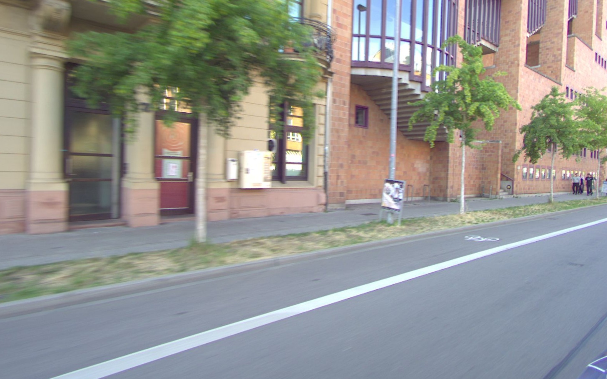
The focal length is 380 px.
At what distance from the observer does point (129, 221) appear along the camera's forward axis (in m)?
8.66

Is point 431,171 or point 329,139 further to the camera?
point 431,171

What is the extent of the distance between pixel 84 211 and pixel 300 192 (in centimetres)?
605

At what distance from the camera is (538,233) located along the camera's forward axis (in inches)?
418

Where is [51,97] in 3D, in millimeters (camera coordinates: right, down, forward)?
(-5020, -1751, 7412)

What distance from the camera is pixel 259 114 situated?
430 inches

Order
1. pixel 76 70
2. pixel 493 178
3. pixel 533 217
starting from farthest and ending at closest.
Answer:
pixel 493 178 → pixel 533 217 → pixel 76 70

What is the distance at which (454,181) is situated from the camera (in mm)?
19225

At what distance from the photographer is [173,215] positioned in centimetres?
957

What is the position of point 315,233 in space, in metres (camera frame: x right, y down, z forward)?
(0.26, 0.98, 8.92)

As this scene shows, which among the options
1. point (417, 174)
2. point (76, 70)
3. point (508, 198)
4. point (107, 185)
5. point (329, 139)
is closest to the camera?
point (76, 70)

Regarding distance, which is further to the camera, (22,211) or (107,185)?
(107,185)

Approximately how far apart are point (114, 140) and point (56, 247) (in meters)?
3.20

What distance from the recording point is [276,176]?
1197 centimetres

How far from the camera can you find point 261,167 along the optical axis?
10809 millimetres

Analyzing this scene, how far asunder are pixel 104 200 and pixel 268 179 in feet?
13.9

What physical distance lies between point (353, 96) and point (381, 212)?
5138 mm

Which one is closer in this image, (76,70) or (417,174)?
(76,70)

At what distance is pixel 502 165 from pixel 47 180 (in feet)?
82.7

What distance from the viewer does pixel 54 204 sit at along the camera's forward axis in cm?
751

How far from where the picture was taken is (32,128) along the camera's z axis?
7.44m

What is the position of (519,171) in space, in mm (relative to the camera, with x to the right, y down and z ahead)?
(13681, -1138, 24593)

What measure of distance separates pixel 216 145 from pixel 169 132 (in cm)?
124
